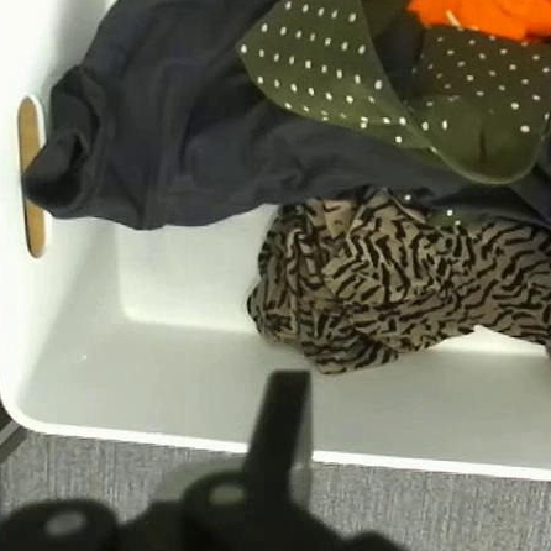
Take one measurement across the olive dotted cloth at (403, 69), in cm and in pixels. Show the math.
Physical span ≈ 16.8 cm
Opposite edges: (270, 10), (549, 134)
Apparent span = √((549 - 270)² + (134 - 10)²) = 305 px
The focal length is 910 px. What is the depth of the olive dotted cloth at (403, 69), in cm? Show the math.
Distance = focal length × physical span / apparent span = 910 × 16.8 / 305 = 50.1 cm
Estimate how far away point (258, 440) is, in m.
0.130
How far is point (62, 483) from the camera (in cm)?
155.3
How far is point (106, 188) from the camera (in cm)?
56.5
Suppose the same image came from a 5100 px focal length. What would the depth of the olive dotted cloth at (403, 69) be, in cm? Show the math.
Distance = focal length × physical span / apparent span = 5100 × 16.8 / 305 = 280.9 cm
